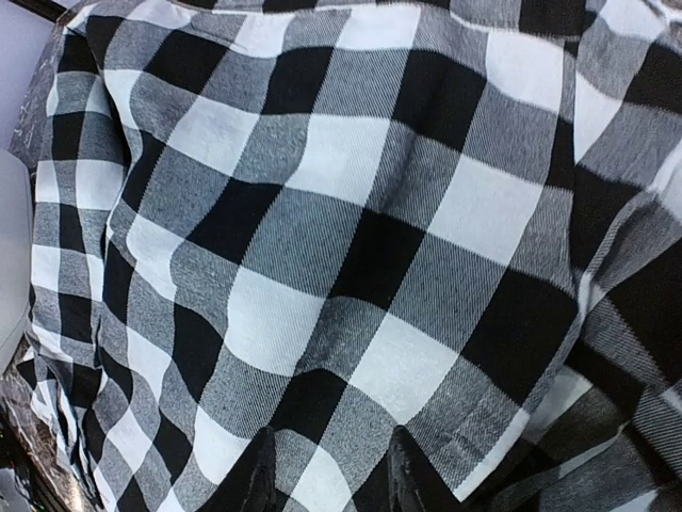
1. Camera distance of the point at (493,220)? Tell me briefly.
The distance from the camera to the point at (493,220) is 146 millimetres.
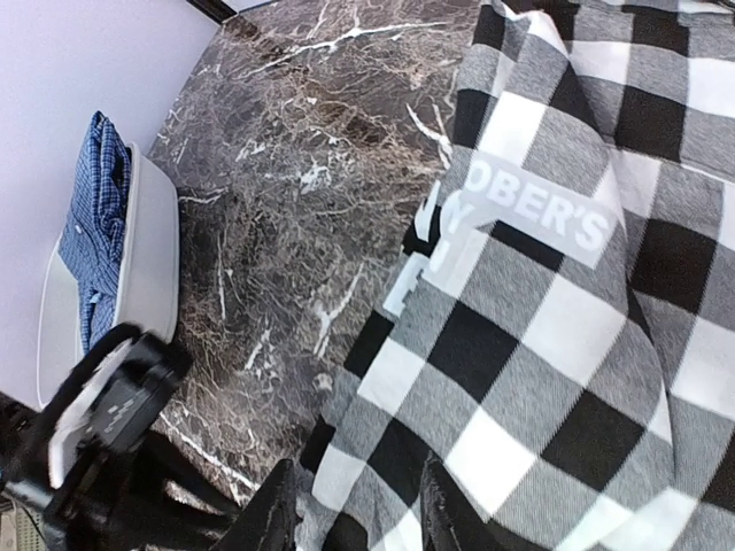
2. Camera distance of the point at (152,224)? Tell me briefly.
The distance from the camera to the point at (152,224) is 350 millimetres.
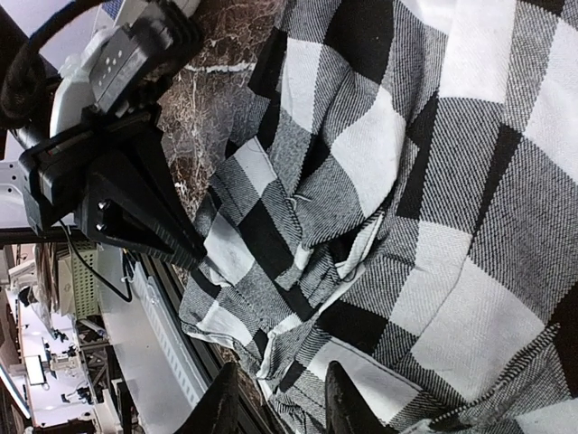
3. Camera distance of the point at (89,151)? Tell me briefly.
The distance from the camera to the point at (89,151) is 135 millimetres.
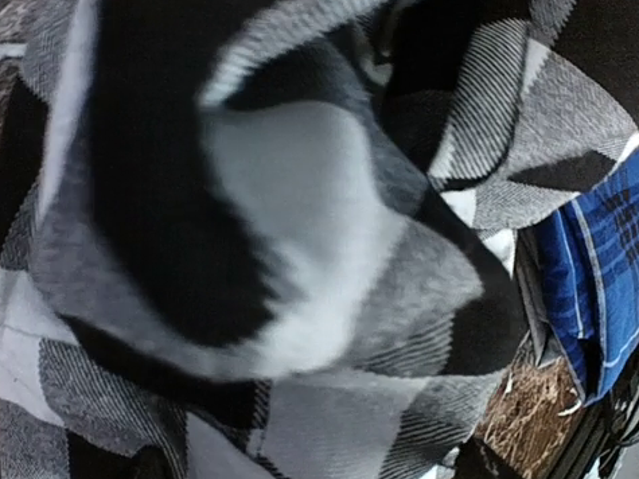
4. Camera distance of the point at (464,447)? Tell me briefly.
The distance from the camera to the point at (464,447) is 83 millimetres.
